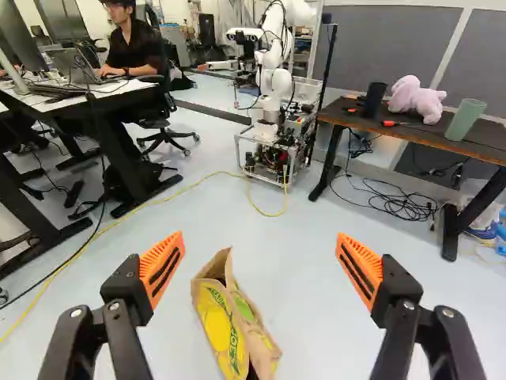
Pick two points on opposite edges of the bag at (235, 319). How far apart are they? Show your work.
Real size ≈ 23.2 cm
Endpoints: (205, 335), (257, 309)
Apparent size = √((257 − 205)² + (335 − 309)²) = 58 px
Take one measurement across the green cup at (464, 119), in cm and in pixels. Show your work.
Real size ≈ 8.1 cm
Endpoints: (455, 114), (473, 124)
Apparent size = √((473 − 455)² + (124 − 114)²) = 21 px
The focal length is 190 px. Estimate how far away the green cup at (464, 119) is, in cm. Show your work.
Distance = focal length × real size ÷ apparent size = 190 × 8.1 ÷ 21 = 73.3 cm
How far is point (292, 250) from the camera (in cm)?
113.0
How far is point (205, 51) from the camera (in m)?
6.025
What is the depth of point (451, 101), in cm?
113.5
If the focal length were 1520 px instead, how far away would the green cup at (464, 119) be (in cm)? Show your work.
Distance = focal length × real size ÷ apparent size = 1520 × 8.1 ÷ 21 = 586.3 cm
